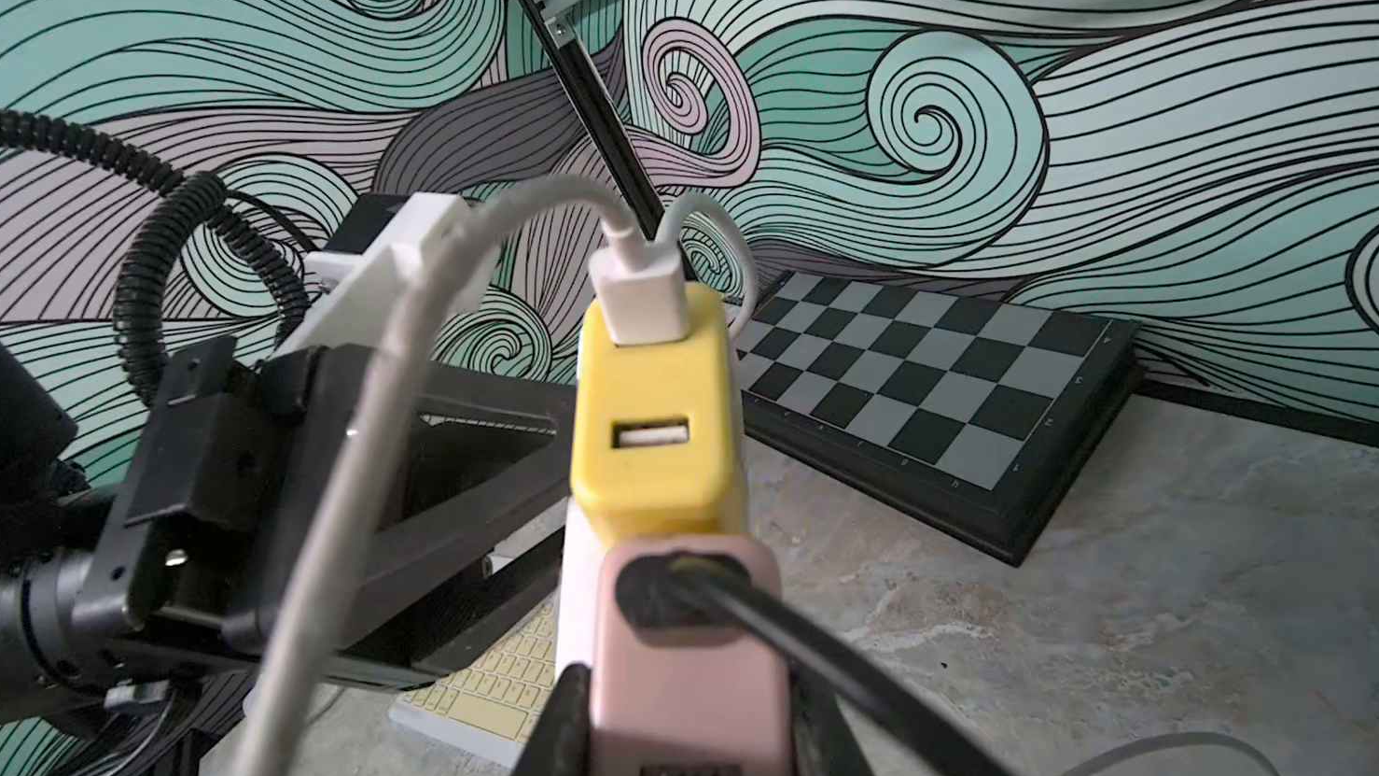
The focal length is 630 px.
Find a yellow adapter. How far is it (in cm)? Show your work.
Location: (656, 429)
Edge pixels: (574, 423), (737, 406)
Size in pixels = √((737 - 574)² + (423 - 406)²) = 164 px
Actual size ≈ 2.6 cm
Depth = focal length · actual size / size in pixels = 630 · 2.6 / 164 = 10.0 cm
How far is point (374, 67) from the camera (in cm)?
65.4
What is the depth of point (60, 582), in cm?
16.2
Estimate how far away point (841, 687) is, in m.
0.068
